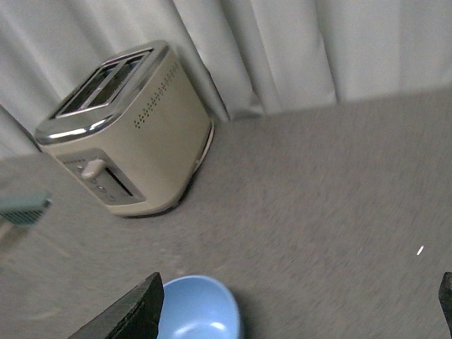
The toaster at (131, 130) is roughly 21.9 centimeters across.
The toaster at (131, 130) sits 44.5 centimeters from the camera.
